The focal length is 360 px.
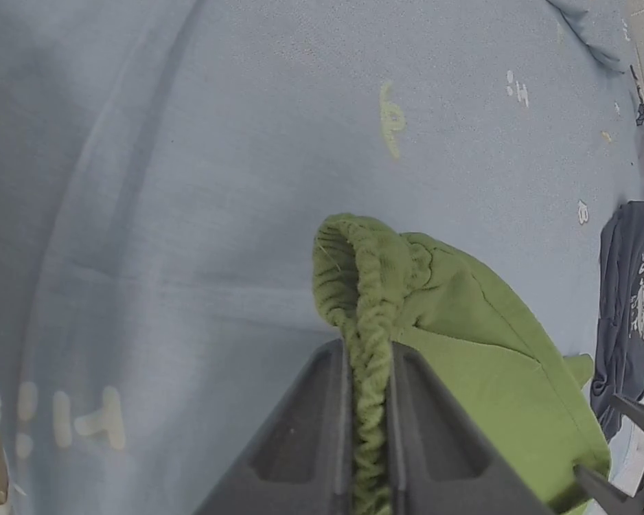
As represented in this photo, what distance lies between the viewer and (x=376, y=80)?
0.676 ft

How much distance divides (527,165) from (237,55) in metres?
0.30

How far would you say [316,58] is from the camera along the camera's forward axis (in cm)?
18.1

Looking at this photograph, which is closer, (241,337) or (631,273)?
(241,337)

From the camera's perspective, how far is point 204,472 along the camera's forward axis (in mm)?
165

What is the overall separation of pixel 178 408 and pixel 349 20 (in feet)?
0.77

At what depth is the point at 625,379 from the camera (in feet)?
1.67

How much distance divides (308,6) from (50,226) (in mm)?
176

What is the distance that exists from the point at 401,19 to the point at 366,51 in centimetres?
5.3

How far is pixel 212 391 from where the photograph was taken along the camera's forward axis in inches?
6.51

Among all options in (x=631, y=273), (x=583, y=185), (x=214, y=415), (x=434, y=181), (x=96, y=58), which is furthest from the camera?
(x=631, y=273)

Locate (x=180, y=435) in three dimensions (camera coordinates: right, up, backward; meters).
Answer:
(-0.065, -0.083, -0.158)

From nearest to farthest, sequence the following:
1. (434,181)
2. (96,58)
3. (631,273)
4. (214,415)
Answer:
(96,58) < (214,415) < (434,181) < (631,273)

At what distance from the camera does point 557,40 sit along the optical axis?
389 millimetres

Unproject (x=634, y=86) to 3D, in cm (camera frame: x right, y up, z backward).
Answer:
(85.5, 41.8, -66.5)

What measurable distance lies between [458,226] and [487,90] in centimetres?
13.8

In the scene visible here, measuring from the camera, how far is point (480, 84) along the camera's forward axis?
0.27 meters

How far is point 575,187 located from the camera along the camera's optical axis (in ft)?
1.31

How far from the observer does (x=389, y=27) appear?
0.21 meters

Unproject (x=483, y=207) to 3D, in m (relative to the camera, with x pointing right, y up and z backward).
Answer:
(0.133, 0.037, -0.275)

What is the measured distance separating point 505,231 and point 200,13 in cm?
28.9

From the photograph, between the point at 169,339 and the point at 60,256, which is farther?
the point at 169,339
